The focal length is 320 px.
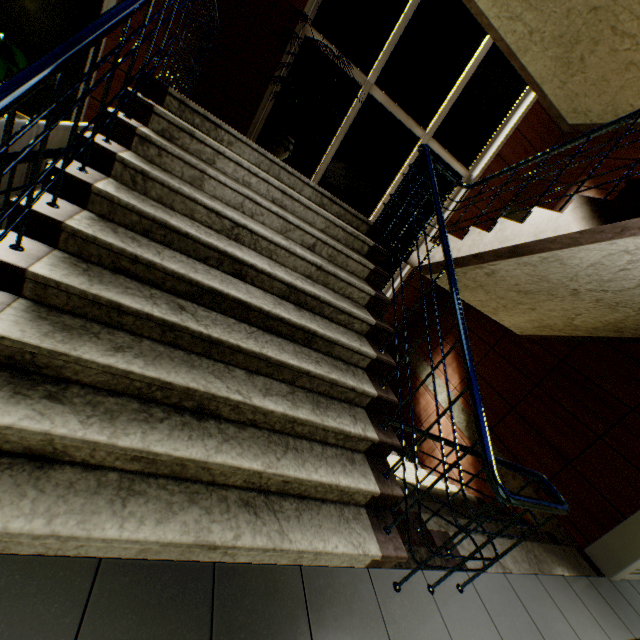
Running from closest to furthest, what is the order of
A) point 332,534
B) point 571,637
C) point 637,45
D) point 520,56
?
point 332,534 → point 571,637 → point 637,45 → point 520,56

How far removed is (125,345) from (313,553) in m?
1.50

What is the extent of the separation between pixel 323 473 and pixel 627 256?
116 inches

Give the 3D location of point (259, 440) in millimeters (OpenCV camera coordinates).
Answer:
(-363, 723, 1919)

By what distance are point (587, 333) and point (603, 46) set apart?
3669mm

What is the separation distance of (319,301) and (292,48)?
421cm

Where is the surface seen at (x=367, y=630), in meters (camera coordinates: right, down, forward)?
(0.25, 1.66, 1.71)

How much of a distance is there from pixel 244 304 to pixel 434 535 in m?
2.38

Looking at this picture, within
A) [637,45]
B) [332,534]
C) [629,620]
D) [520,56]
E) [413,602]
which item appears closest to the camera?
[332,534]

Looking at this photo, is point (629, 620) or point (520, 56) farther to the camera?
point (520, 56)

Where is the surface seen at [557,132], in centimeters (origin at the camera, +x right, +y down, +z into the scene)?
(454, -358, 612)

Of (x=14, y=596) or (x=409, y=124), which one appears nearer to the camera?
(x=14, y=596)

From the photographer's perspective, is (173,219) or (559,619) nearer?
(173,219)

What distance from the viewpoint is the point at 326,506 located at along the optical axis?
79.3 inches

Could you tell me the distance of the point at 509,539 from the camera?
312cm

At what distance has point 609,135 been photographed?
17.6 ft

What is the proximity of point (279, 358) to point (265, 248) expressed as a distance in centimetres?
100

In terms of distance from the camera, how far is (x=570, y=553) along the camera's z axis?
3.54m

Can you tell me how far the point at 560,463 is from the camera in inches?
168

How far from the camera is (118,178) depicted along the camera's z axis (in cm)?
217

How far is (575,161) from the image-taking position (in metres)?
5.71

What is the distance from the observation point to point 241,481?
1.78m

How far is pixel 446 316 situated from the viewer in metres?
6.87
